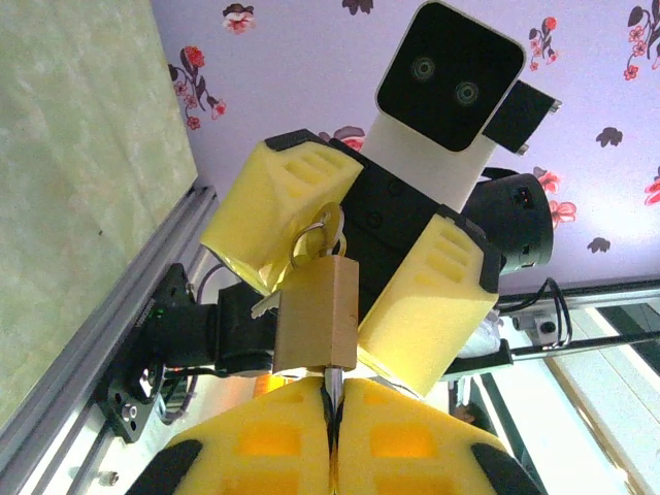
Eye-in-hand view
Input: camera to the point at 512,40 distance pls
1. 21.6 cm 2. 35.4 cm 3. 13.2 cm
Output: 3
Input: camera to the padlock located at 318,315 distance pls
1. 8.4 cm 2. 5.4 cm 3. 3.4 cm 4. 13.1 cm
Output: 1
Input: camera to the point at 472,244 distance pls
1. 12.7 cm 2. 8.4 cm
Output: 1
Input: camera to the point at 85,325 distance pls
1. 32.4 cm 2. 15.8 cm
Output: 1
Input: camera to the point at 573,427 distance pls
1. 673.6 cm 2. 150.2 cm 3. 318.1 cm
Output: 3
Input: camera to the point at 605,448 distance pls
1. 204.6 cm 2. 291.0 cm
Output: 2
